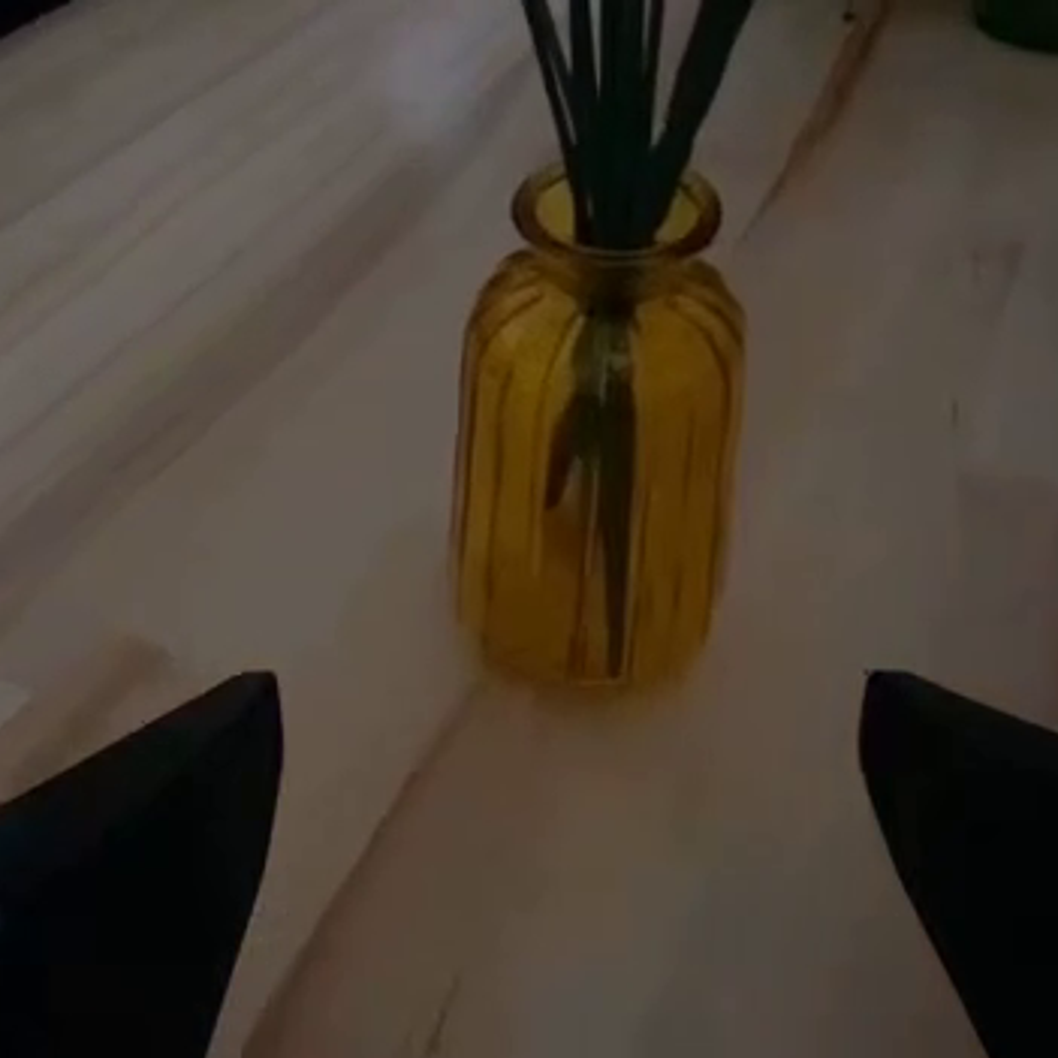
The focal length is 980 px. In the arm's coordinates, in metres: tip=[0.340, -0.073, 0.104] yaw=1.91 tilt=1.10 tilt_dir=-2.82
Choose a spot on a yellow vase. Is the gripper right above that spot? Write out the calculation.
Yellow vase: pixel (595, 453)
Where the gripper would land: (517, 1028)
Gap right in the picture ≈ 0.012 m
Gap up in the picture ≈ 0.084 m
Picture right, in the arm's axes = (cos(yaw), sin(yaw)) = (cos(1.91), sin(1.91)) = (-0.333, 0.943)
Picture up, in the arm's axes = (-sin(yaw), cos(yaw)) = (-0.943, -0.333)
Move = gap right × picture right + gap up × picture up = 0.012 × (-0.333, 0.943) + 0.084 × (-0.943, -0.333) = (-0.083, -0.017) m
New position = tip + move = (0.340, -0.073) + (-0.083, -0.017) = (0.257, -0.090) m
Distance to move = √((-0.083)² + (-0.017)²) = 0.085 m
Lined up (within 0.02 m)? 0.085 ≥ 0.02, so no
